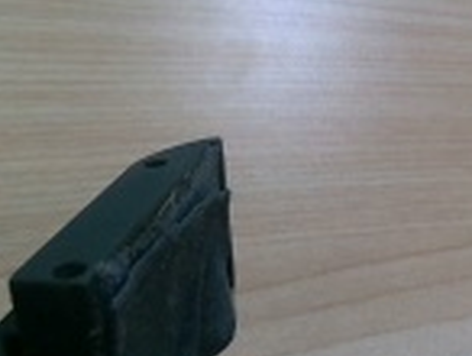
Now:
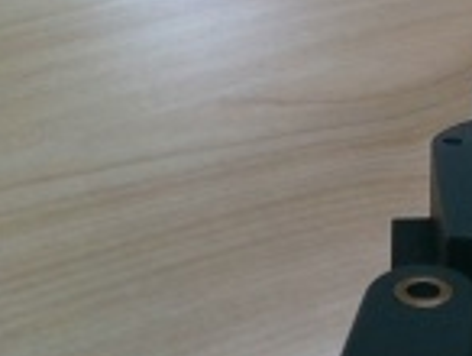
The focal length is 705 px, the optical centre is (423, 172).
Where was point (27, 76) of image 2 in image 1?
out of view
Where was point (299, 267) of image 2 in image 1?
out of view
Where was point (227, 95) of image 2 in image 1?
out of view
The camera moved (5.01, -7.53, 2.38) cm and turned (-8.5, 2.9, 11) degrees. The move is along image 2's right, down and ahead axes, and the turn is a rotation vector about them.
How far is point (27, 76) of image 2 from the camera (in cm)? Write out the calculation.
In image 1: out of view, so can't triangulate
Depth ≈ 19.2 cm
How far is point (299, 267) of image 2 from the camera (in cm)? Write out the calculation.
In image 1: out of view, so can't triangulate
Depth ≈ 17.3 cm
